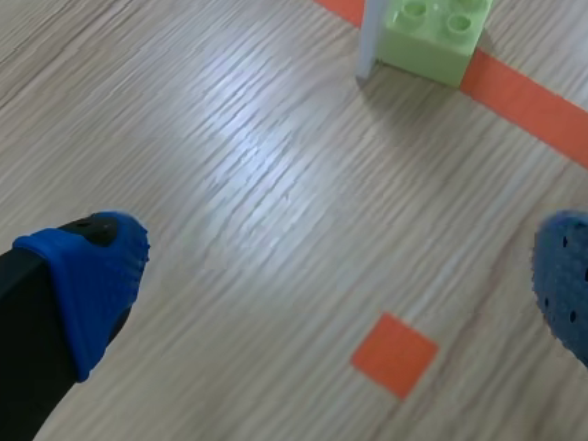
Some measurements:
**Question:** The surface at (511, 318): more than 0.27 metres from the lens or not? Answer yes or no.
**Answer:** No

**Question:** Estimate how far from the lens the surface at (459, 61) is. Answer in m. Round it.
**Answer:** 0.18 metres

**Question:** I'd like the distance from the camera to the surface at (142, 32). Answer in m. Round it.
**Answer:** 0.22 metres

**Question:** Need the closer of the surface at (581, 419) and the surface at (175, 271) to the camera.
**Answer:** The surface at (581, 419)

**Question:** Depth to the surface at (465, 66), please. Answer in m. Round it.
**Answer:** 0.18 metres

